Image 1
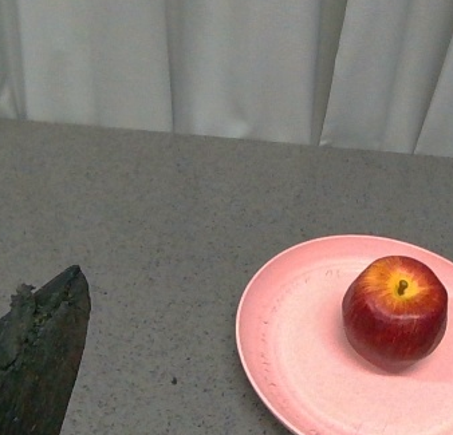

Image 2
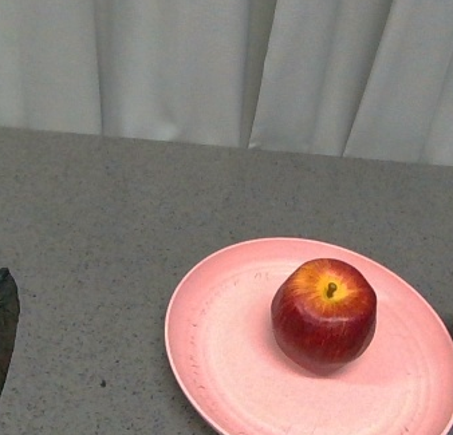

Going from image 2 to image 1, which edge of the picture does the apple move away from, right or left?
Left.
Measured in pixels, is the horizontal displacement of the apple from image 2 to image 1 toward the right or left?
Right.
